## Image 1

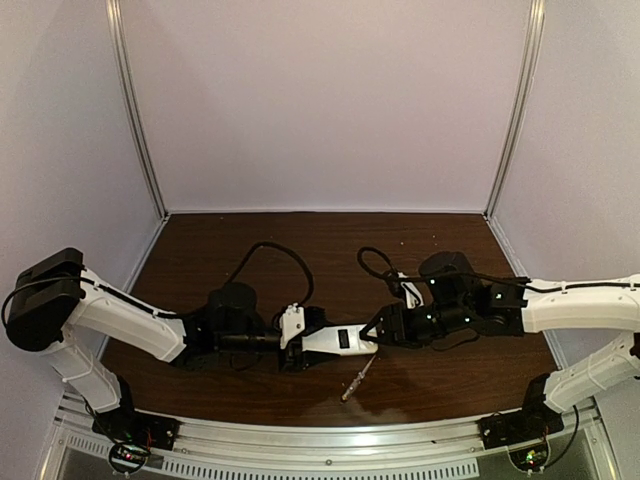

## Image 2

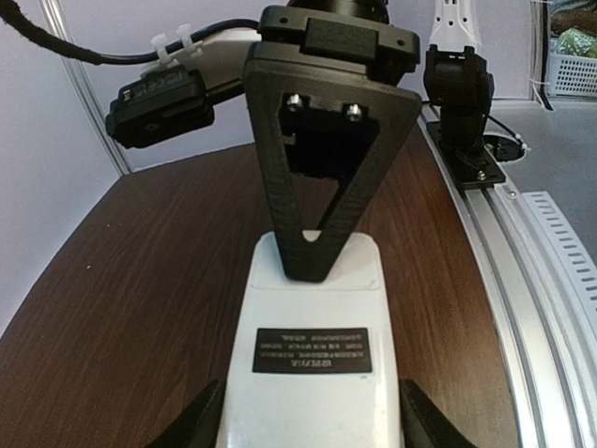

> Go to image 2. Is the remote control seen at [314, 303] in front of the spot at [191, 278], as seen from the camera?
yes
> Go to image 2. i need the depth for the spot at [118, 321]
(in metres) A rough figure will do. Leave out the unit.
0.32
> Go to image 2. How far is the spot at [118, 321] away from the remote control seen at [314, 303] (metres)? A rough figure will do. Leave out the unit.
0.32
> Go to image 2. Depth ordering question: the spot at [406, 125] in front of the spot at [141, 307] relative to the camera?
yes
